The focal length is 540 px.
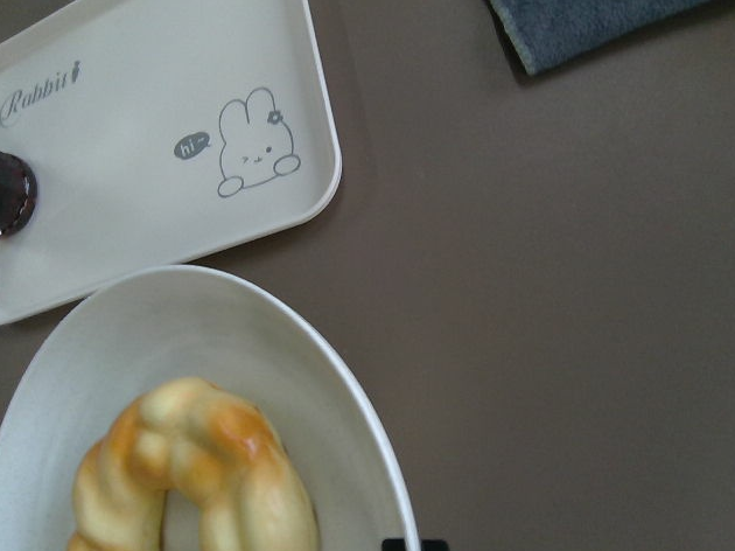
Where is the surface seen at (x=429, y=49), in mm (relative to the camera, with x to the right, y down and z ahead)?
(36, -130, 310)

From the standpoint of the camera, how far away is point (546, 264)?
0.274 metres

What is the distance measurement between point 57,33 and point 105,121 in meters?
0.098

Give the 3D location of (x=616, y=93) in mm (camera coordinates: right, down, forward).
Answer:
(126, -92, 272)

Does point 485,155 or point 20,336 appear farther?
point 20,336

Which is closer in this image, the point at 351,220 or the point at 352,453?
the point at 352,453

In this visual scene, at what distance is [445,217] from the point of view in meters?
0.295

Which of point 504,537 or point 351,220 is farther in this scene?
point 351,220

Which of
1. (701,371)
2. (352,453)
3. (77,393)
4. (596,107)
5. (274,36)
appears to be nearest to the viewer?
(352,453)

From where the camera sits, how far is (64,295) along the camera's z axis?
0.379 m

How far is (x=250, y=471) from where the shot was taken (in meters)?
0.174

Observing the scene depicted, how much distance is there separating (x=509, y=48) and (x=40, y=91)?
35.4cm

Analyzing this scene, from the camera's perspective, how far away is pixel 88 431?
22.0 centimetres

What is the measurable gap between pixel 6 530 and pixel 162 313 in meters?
0.108

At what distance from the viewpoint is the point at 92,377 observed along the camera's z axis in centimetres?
21.6

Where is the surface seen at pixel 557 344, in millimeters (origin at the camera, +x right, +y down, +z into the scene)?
(94, 35, 268)

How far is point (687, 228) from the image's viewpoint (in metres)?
0.254

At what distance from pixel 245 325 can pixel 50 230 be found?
275 mm

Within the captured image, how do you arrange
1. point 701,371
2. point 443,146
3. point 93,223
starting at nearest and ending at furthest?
point 701,371, point 443,146, point 93,223

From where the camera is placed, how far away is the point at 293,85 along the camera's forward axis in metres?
0.337

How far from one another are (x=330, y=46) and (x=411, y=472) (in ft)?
0.833

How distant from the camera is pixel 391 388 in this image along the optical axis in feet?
0.965

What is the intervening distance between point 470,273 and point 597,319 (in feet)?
0.217
